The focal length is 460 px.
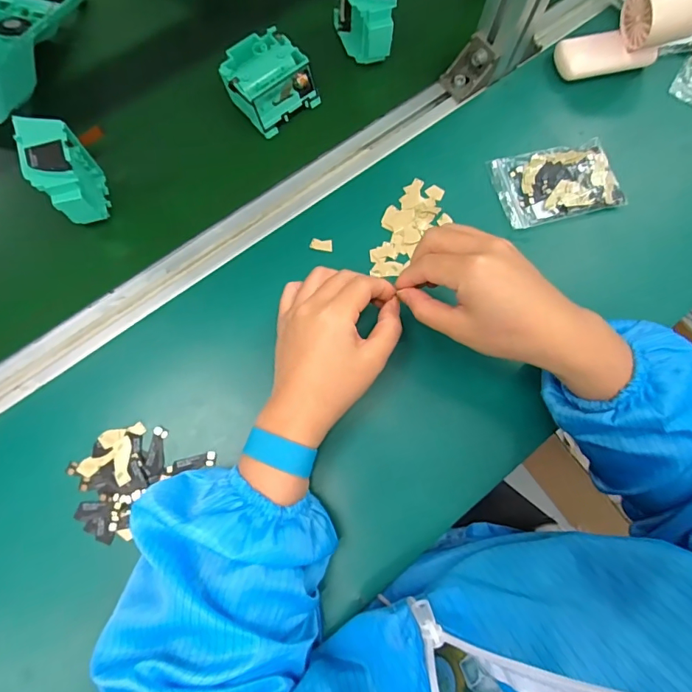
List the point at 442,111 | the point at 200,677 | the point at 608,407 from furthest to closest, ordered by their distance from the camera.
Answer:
the point at 442,111
the point at 608,407
the point at 200,677

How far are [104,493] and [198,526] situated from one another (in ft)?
0.423

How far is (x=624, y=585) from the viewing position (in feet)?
0.818

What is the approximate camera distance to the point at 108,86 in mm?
479

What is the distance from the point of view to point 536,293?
0.308m

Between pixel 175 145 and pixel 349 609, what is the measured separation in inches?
17.50

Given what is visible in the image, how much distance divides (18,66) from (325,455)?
0.465 meters

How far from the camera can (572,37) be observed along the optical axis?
0.475 m

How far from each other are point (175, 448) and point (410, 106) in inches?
15.81

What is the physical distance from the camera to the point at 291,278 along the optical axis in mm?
418

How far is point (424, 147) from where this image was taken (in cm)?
45.5

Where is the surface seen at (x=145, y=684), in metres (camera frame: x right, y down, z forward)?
(-0.114, 0.193, 0.267)

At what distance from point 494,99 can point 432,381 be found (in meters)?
0.308

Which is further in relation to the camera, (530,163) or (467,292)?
(530,163)

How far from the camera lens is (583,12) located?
1.609 feet

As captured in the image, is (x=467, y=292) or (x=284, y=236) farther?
(x=284, y=236)

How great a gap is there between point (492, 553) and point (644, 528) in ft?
0.470

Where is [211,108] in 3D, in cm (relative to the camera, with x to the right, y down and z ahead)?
(-13.4, -23.6, 44.5)

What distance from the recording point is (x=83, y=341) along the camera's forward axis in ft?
1.308

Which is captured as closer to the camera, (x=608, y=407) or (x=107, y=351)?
(x=608, y=407)

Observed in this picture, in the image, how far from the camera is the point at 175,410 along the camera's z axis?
38.9 centimetres

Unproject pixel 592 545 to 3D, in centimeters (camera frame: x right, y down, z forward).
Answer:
(14.7, 11.9, 27.7)

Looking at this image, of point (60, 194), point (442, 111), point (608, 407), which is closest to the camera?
point (608, 407)
